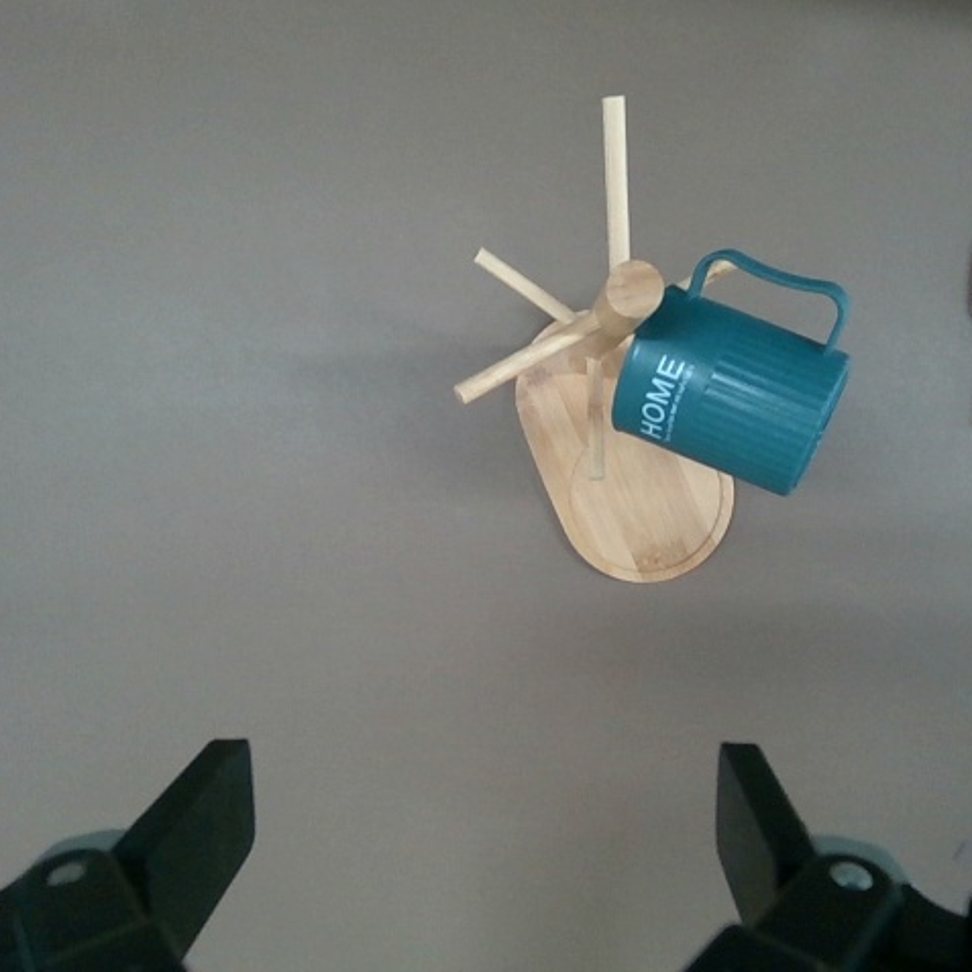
<question>How far are the tips of the gripper jaws from the dark teal cup? Give it in m. A rough figure will do.</question>
<answer>about 0.26 m</answer>
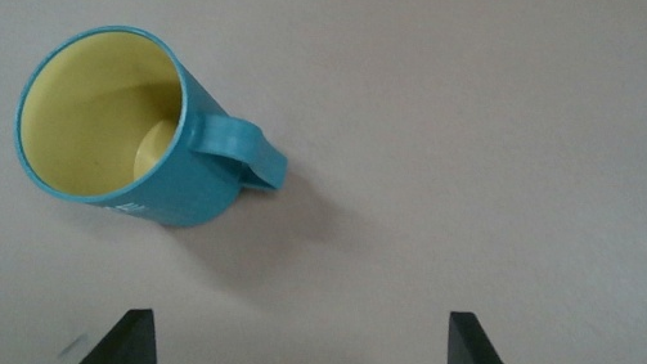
<question>How far are the tips of the gripper jaws from the cup? Give it in m. A rough figure will do.</question>
<answer>about 0.19 m</answer>
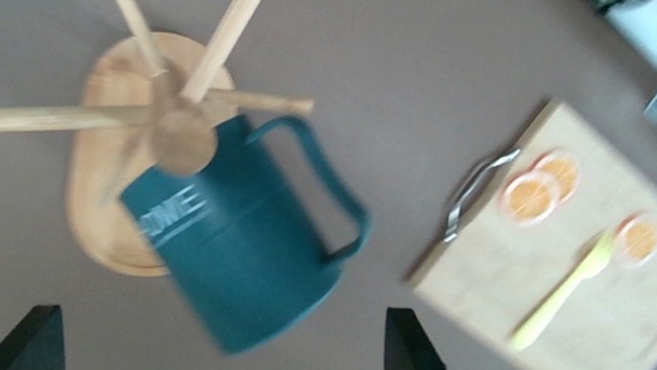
<question>How far are the tips of the gripper jaws from the handle at column 299, row 127? Give it in m. A rough figure will do.</question>
<answer>about 0.13 m</answer>
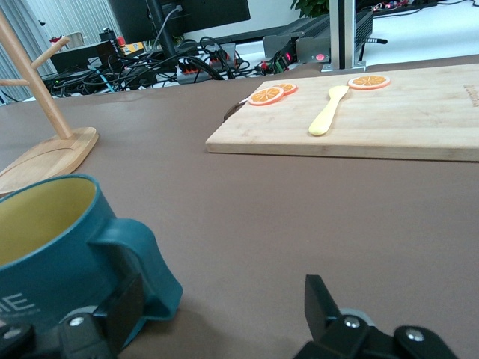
<question>How far are the tips of the gripper jaws from the dark teal cup? Give it in m. A rough figure will do.</question>
<answer>about 0.08 m</answer>
